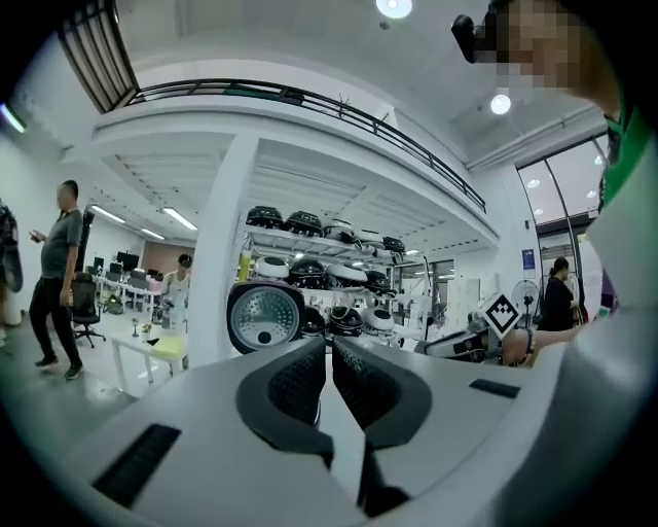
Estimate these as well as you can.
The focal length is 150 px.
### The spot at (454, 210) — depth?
Approx. 207.7 centimeters

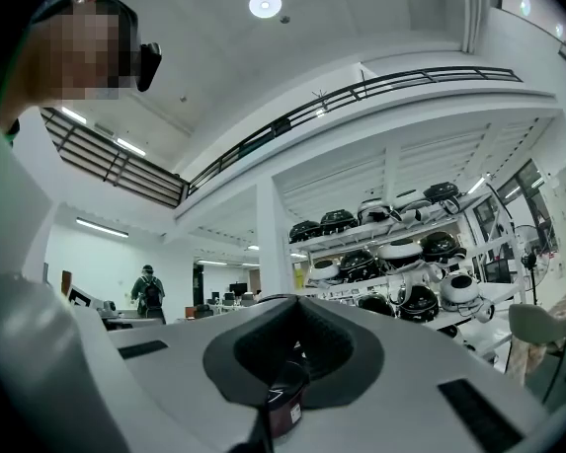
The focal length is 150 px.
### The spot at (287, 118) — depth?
Approx. 223.5 centimeters

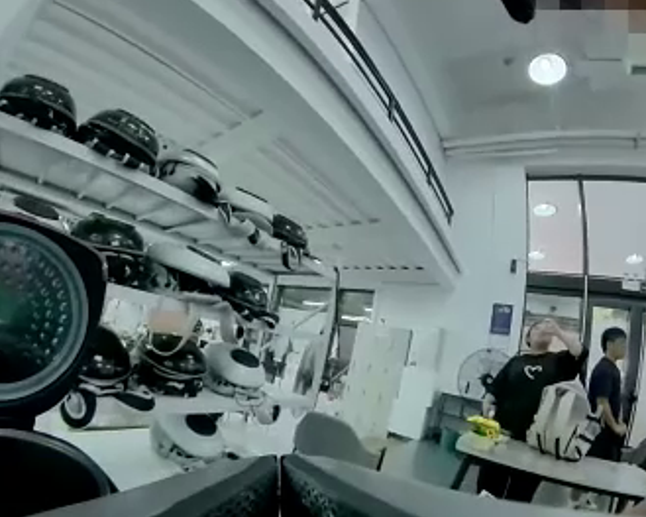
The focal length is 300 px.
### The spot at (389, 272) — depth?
Approx. 568.9 centimeters

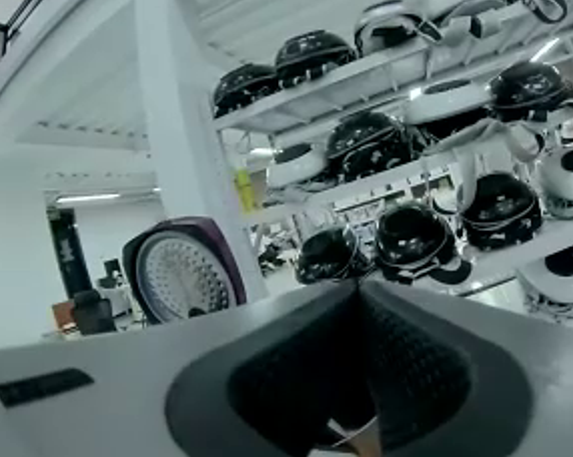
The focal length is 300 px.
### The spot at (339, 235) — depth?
Approx. 150.1 centimeters

